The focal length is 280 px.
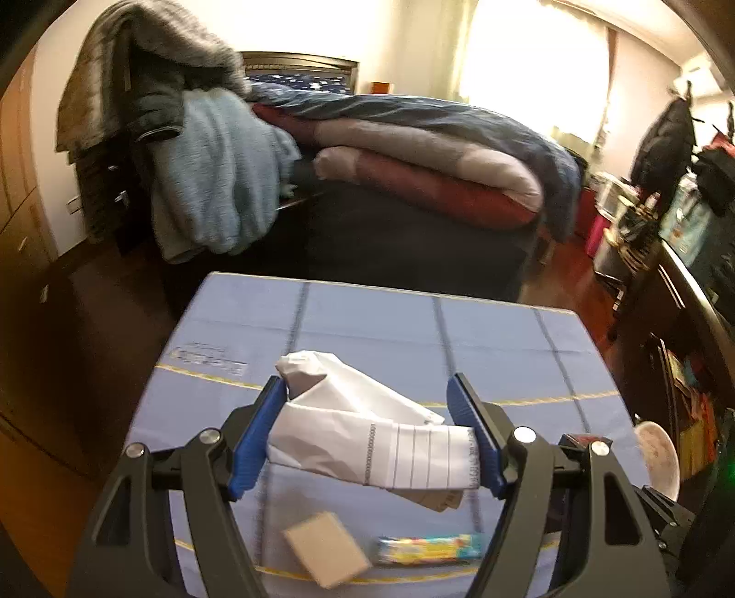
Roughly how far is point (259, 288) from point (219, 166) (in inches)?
11.40

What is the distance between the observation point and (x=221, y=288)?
1.066 ft

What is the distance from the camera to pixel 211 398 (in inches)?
8.59

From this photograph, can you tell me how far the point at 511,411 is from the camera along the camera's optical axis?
24.7 cm

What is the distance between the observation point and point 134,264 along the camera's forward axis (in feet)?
3.738

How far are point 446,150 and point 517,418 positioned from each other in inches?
19.49

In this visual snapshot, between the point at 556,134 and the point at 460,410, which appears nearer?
the point at 460,410

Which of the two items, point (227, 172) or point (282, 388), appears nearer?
point (282, 388)

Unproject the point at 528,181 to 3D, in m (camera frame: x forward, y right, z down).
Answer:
(0.421, 0.293, -0.227)

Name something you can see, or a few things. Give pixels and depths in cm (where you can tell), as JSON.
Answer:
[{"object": "small beige box", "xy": [326, 550]}, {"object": "colourful candy wrapper", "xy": [430, 548]}, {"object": "crumpled white paper", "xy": [368, 442], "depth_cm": 8.0}, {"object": "blue table", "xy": [368, 322], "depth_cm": 31.6}]

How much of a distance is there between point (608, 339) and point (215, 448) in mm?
1748

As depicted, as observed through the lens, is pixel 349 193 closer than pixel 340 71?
Yes

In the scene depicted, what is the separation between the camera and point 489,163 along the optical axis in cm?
45.1

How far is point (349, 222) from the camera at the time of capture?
0.709 m

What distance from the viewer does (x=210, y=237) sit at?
1.461ft

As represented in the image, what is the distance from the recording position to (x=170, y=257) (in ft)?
1.517

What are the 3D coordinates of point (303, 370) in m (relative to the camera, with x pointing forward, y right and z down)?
(0.109, -0.026, 0.026)

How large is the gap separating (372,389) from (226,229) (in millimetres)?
476
